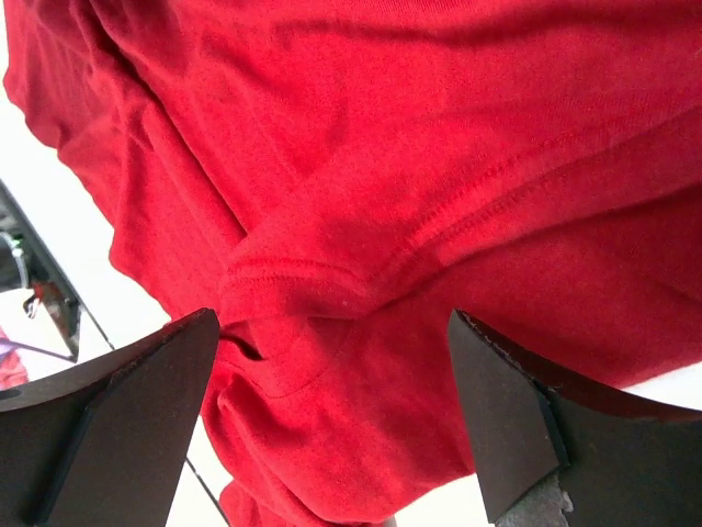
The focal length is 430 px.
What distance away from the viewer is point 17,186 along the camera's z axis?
450mm

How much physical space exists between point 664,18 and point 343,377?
0.540 feet

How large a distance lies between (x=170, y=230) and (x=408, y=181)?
19.4 centimetres

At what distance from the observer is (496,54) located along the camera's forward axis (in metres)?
0.13

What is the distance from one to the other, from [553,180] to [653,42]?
0.129ft

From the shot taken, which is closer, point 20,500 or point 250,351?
point 20,500

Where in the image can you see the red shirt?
[330, 265]

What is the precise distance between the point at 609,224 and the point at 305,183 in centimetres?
10.1

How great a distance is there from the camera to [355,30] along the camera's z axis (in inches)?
6.13

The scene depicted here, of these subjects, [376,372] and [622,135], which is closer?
[622,135]

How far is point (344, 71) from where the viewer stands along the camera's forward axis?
6.46 inches

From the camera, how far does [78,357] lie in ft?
1.55

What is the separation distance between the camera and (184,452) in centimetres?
12.0

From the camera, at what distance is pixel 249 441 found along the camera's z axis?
22.5 centimetres

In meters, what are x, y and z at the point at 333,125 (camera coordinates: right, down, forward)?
(-0.007, -0.058, 0.174)

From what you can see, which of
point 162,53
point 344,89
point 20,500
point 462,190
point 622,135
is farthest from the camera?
point 162,53

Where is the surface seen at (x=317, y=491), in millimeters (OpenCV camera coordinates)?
(-16, 102, 196)

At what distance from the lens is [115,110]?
0.25m
